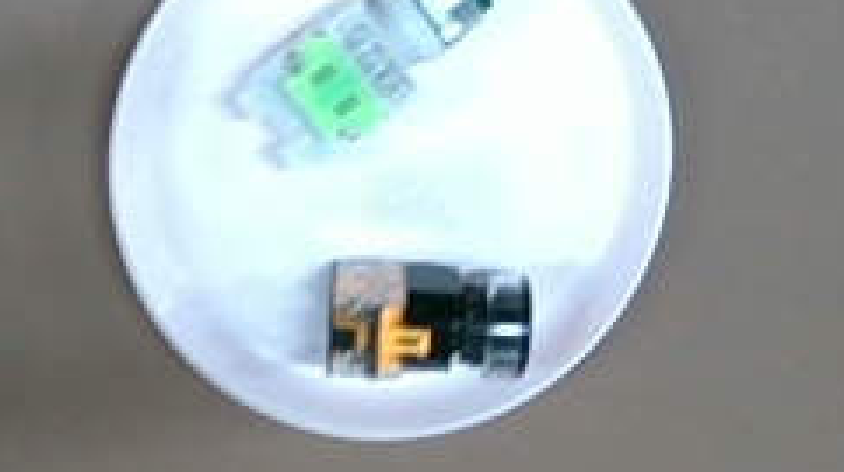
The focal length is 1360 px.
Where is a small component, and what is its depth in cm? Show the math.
Pixel: (404, 319)
Endpoints: (330, 318), (530, 318)
Span in the image = 530 - 330 = 200 px
Physical span ≈ 6.5 cm
Distance = focal length · physical span / span in the image = 1360 · 6.5 / 200 = 44.2 cm
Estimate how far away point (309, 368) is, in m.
0.471
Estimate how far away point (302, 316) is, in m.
0.467
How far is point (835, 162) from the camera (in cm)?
47.6
